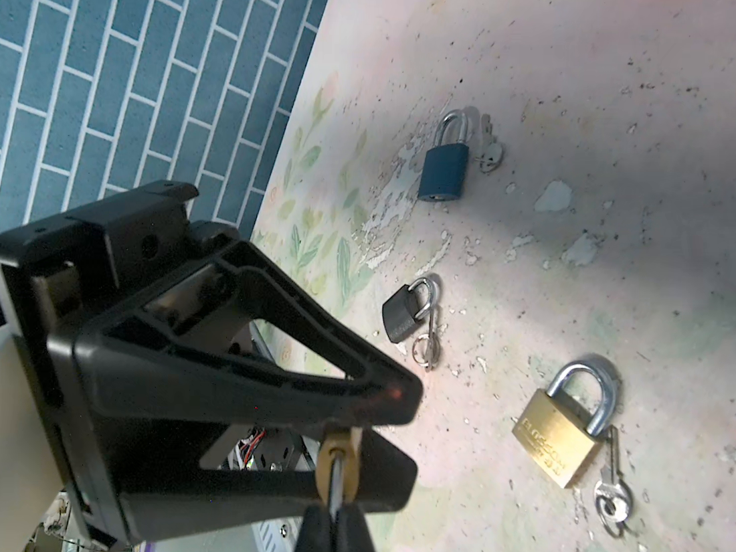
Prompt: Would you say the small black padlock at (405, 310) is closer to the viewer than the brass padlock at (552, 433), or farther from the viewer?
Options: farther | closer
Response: farther

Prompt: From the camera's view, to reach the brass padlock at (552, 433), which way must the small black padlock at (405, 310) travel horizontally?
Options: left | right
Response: right

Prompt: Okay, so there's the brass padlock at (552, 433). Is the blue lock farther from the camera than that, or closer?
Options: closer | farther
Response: farther

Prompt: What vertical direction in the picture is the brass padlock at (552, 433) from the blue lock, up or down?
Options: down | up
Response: down

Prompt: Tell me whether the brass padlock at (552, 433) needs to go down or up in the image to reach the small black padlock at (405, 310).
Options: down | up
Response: up

